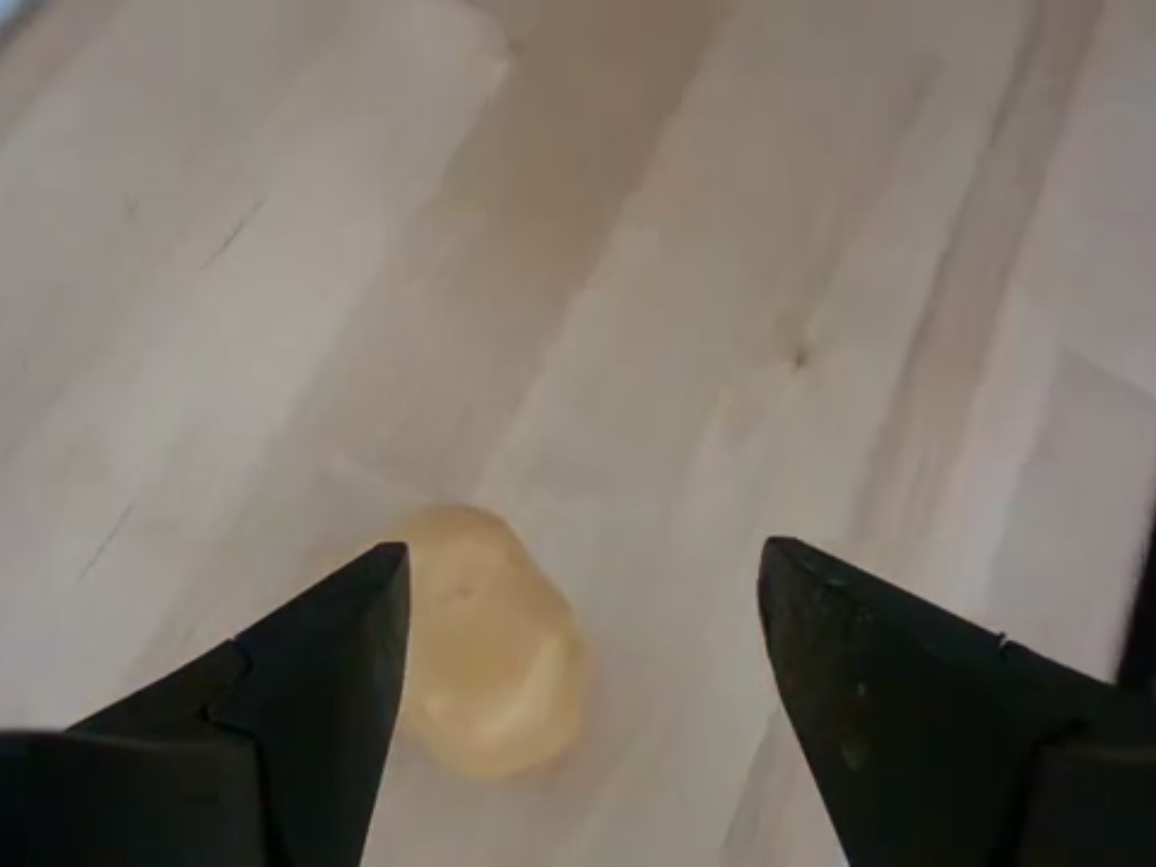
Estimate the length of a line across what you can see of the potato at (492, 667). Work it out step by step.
Actual span ≈ 5.7 cm
Opposite edges: (482, 508), (500, 779)
Span in the image = √((500 − 482)² + (779 − 508)²) = 272 px
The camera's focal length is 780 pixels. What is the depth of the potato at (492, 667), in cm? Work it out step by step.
Depth = focal length × actual span / span in the image = 780 × 5.7 / 272 = 16.3 cm
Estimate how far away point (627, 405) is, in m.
0.206
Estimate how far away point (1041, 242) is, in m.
0.250
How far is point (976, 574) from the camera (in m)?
0.220
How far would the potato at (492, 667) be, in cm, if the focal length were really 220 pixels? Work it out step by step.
Depth = focal length × actual span / span in the image = 220 × 5.7 / 272 = 4.6 cm
